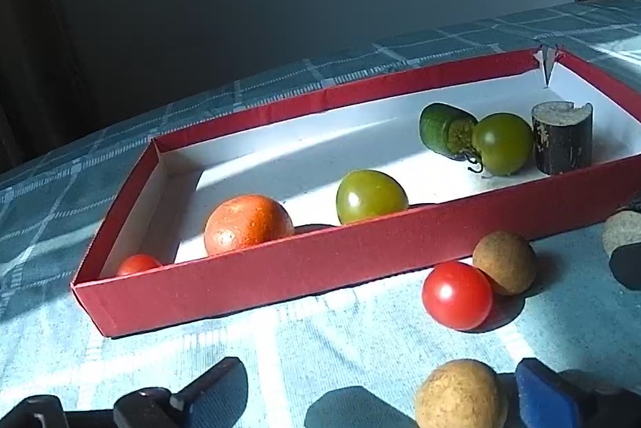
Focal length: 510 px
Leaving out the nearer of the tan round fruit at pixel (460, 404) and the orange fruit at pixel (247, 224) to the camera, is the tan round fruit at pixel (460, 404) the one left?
No.
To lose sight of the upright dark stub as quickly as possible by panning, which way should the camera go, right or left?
Left.
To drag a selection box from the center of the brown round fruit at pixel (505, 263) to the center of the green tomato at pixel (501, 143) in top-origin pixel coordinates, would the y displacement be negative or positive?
Negative.
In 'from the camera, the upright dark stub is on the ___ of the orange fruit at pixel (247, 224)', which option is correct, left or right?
Right.
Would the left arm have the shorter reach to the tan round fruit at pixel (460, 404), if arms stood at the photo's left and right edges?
No.
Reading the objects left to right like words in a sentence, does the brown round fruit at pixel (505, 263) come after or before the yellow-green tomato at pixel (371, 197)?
After.
